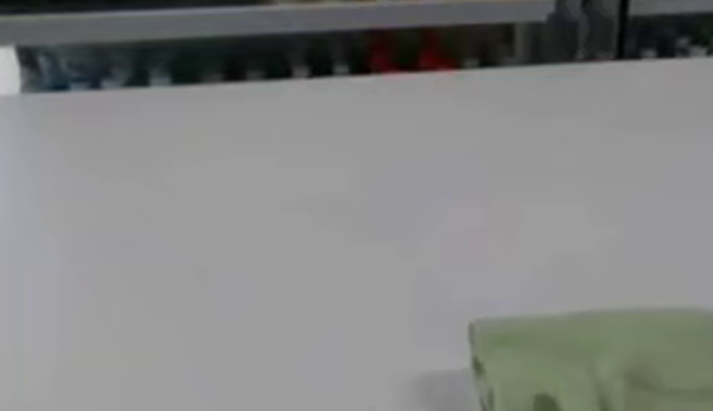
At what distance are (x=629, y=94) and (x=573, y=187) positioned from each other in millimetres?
165

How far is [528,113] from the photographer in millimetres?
528

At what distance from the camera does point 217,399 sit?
304 millimetres

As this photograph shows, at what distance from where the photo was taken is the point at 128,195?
46.2cm

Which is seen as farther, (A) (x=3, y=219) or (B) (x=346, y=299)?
(A) (x=3, y=219)

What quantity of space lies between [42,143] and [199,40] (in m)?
0.808

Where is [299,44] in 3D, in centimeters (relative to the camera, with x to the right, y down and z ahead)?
(-9.1, -27.7, 130.2)

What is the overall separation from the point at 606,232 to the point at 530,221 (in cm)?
4.4

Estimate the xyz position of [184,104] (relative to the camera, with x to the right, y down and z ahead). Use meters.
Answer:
(-0.126, -0.075, 0.581)

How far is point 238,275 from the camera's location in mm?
379

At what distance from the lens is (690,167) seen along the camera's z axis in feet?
1.449

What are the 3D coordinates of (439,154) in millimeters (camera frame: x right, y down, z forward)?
(57, -34, 482)

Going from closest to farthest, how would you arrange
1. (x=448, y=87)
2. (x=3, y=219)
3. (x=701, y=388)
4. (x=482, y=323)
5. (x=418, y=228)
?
(x=701, y=388), (x=482, y=323), (x=418, y=228), (x=3, y=219), (x=448, y=87)

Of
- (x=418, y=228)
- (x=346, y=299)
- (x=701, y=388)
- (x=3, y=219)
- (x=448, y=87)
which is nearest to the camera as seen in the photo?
(x=701, y=388)

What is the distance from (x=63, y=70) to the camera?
132.9cm

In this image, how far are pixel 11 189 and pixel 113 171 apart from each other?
2.26 inches

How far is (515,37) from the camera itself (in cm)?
127.3

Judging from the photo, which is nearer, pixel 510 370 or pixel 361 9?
pixel 510 370

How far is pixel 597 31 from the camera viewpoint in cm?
105.1

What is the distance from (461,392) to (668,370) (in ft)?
0.292

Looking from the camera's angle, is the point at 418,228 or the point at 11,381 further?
the point at 418,228

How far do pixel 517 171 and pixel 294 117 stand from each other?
17.8 cm

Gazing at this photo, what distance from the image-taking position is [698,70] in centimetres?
58.6
